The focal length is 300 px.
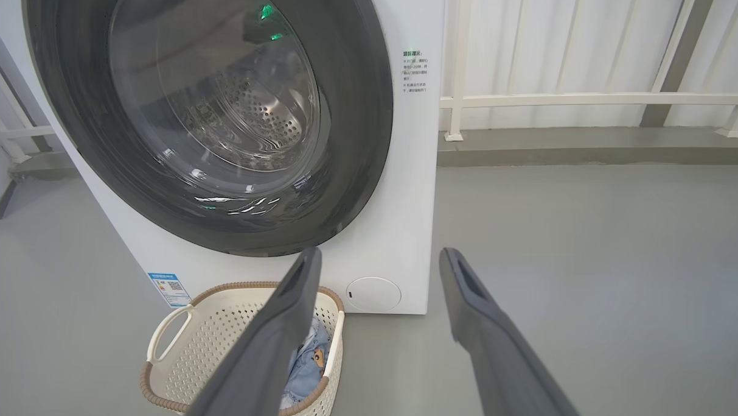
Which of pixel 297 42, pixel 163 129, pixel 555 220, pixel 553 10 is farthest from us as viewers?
pixel 553 10

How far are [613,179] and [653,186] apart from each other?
111 millimetres

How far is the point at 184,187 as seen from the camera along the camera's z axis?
18.25 inches

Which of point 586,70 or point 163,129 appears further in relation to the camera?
point 586,70

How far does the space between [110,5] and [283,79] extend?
0.215 m

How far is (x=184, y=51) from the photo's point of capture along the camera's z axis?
1.308 ft

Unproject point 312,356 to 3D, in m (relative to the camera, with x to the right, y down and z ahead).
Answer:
(-0.094, 0.243, 0.497)

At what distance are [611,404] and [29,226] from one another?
1.779m

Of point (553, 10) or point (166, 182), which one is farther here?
point (553, 10)

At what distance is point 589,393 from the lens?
46.6 cm

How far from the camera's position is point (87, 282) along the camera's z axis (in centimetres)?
78.7

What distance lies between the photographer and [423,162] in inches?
16.36

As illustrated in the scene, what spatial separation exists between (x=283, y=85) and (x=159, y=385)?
0.464 m

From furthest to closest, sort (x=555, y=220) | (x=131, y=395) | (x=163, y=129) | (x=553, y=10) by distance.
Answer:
(x=553, y=10), (x=555, y=220), (x=131, y=395), (x=163, y=129)

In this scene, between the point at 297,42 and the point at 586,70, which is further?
the point at 586,70

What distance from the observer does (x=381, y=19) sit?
327mm

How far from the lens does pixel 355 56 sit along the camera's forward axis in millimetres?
311

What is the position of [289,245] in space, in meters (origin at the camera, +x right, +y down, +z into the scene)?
(-0.122, 0.057, 0.466)

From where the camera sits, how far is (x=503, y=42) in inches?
42.18

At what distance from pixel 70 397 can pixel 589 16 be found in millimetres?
1711

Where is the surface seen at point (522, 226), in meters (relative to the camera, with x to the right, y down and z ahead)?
(0.425, 0.053, 0.842)

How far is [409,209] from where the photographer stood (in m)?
0.459

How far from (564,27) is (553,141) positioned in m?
0.400
